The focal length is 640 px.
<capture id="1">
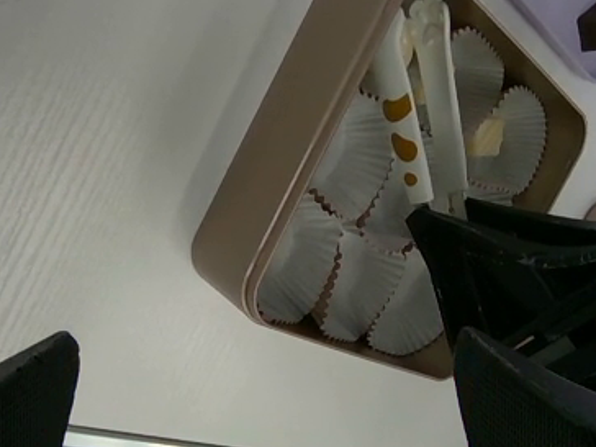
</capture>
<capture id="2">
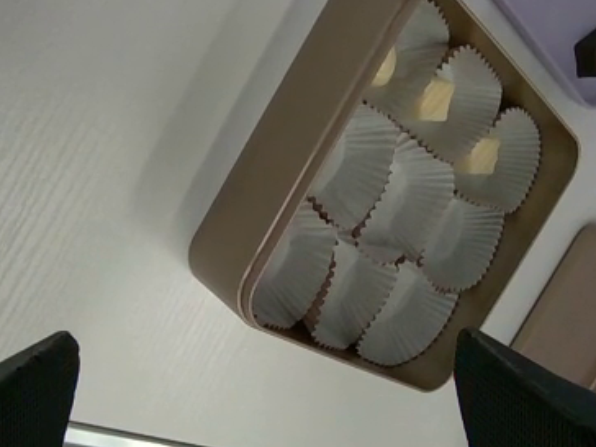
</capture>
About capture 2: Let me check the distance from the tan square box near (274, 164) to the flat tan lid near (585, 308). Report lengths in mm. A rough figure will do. 407 millimetres
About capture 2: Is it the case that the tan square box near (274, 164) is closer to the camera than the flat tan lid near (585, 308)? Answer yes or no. Yes
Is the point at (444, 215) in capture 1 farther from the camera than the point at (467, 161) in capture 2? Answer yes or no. No
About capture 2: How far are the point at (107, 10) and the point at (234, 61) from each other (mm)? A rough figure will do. 67 millimetres
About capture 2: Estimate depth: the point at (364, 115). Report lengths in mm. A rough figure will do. 345 millimetres
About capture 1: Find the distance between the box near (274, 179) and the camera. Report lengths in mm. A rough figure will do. 299 millimetres
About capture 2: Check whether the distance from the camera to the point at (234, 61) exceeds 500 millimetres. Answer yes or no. No
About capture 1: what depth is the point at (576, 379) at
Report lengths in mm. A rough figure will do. 238 millimetres
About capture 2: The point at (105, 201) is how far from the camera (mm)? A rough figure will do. 302 millimetres
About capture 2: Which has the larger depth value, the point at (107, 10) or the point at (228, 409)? The point at (228, 409)
